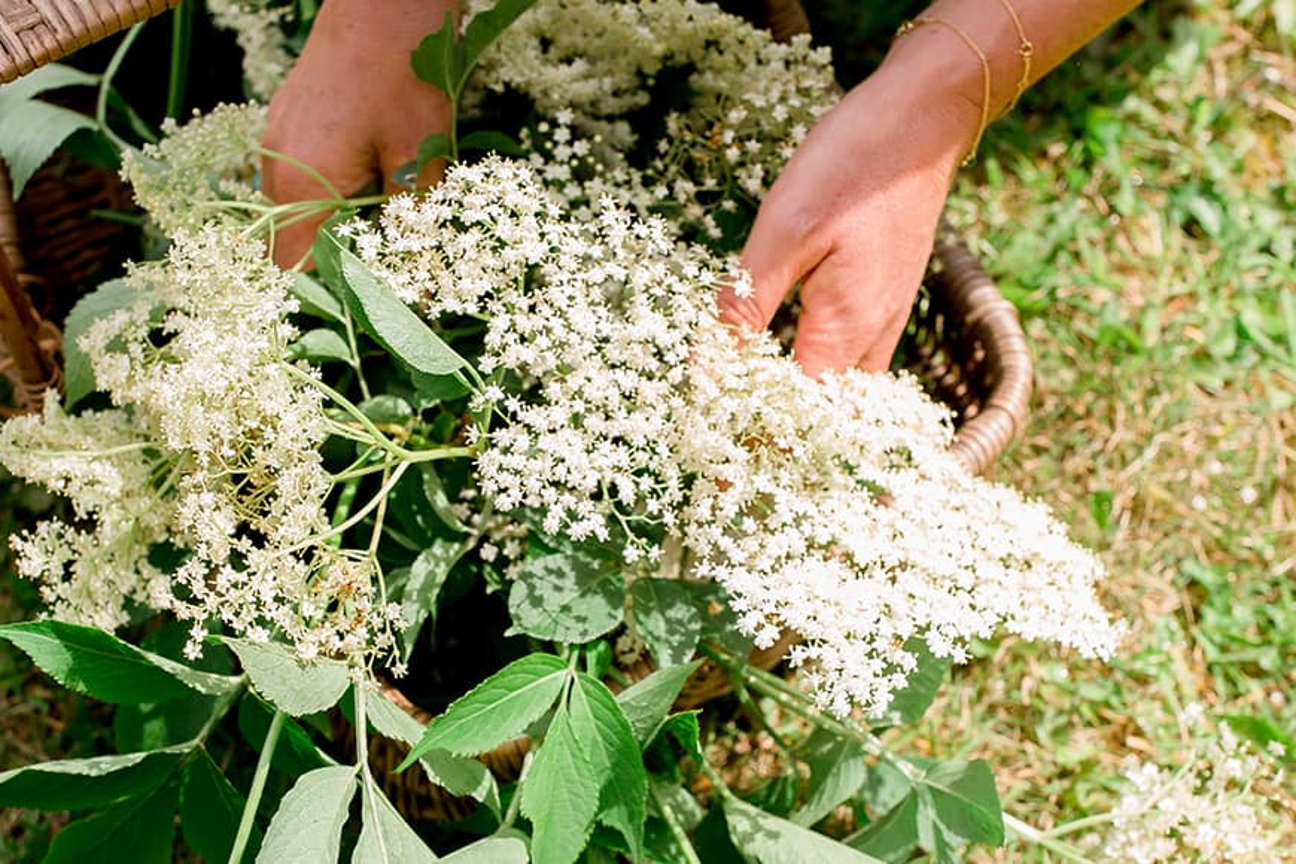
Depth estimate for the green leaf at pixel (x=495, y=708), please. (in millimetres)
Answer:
About 704 mm.
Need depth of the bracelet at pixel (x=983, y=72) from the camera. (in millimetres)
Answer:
About 843 mm.
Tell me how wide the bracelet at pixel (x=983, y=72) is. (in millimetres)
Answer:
About 57 mm.
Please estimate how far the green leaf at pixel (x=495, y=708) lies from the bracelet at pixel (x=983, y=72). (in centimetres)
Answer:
About 36.3 cm.
